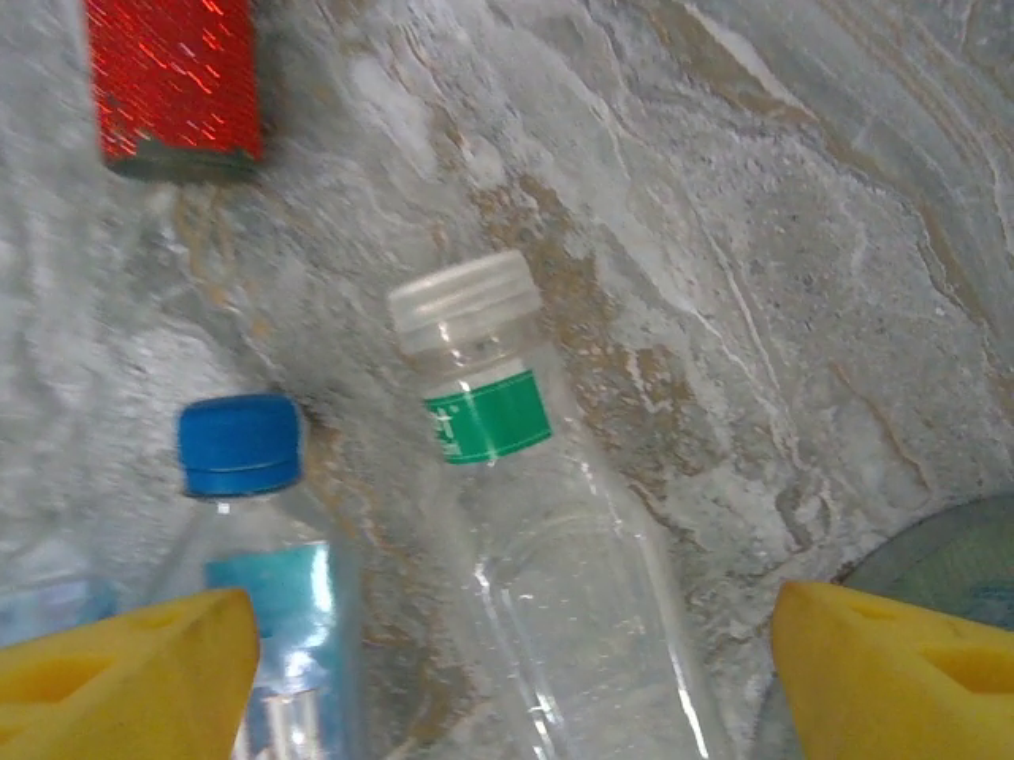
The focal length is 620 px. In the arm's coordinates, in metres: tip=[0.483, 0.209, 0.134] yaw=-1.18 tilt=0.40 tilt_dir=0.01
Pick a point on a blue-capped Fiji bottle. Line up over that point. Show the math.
Blue-capped Fiji bottle: at (259, 537)
Spot straight below the gripper: (459, 464)
Error right in the image ≈ -0.065 m
Error up in the image ≈ -0.021 m
Image right, in the arm's axes = (cos(yaw), sin(yaw)) = (cos(-1.18), sin(-1.18)) = (0.381, -0.925)
Image up, in the arm's axes = (-sin(yaw), cos(yaw)) = (0.925, 0.381)
Move = error right × image right + error up × image up = -0.065 × (0.381, -0.925) + (-0.021) × (0.925, 0.381) = (-0.044, 0.052) m
Goal = tip + move = (0.483, 0.209) + (-0.044, 0.052) = (0.439, 0.261) m
Length of the move = √((-0.044)² + 0.052²) = 0.068 m
Already lined up (within 0.02 m)? 0.068 ≥ 0.02, so no
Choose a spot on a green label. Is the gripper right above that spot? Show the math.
Green label: at (495, 420)
Spot straight below the gripper: (459, 464)
Error right in the image ≈ 0.007 m
Error up in the image ≈ 0.021 m
Image right, in the arm's axes = (cos(yaw), sin(yaw)) = (cos(-1.18), sin(-1.18)) = (0.381, -0.925)
Image up, in the arm's axes = (-sin(yaw), cos(yaw)) = (0.925, 0.381)
Move = error right × image right + error up × image up = 0.007 × (0.381, -0.925) + 0.021 × (0.925, 0.381) = (0.022, 0.002) m
Goal = tip + move = (0.483, 0.209) + (0.022, 0.002) = (0.505, 0.211) m
Length of the move = √(0.022² + 0.002²) = 0.022 m
Lined up (within 0.02 m)? 0.022 ≥ 0.02, so no
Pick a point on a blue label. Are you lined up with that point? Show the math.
Blue label: at (301, 711)
Spot straight below the gripper: (459, 464)
Error right in the image ≈ -0.055 m
Error up in the image ≈ -0.082 m
Image right, in the arm's axes = (cos(yaw), sin(yaw)) = (cos(-1.18), sin(-1.18)) = (0.381, -0.925)
Image up, in the arm's axes = (-sin(yaw), cos(yaw)) = (0.925, 0.381)
Move = error right × image right + error up × image up = -0.055 × (0.381, -0.925) + (-0.082) × (0.925, 0.381) = (-0.097, 0.020) m
Goal = tip + move = (0.483, 0.209) + (-0.097, 0.020) = (0.386, 0.229) m
Length of the move = √((-0.097)² + 0.020²) = 0.099 m
Lined up (within 0.02 m)? 0.099 ≥ 0.02, so no
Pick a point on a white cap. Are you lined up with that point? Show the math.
White cap: at (455, 304)
Spot straight below the gripper: (459, 464)
Error right in the image ≈ -0.003 m
Error up in the image ≈ 0.050 m
Image right, in the arm's axes = (cos(yaw), sin(yaw)) = (cos(-1.18), sin(-1.18)) = (0.381, -0.925)
Image up, in the arm's axes = (-sin(yaw), cos(yaw)) = (0.925, 0.381)
Move = error right × image right + error up × image up = -0.003 × (0.381, -0.925) + 0.050 × (0.925, 0.381) = (0.045, 0.022) m
Goal = tip + move = (0.483, 0.209) + (0.045, 0.022) = (0.528, 0.231) m
Length of the move = √(0.045² + 0.022²) = 0.050 m
Lined up (within 0.02 m)? 0.050 ≥ 0.02, so no
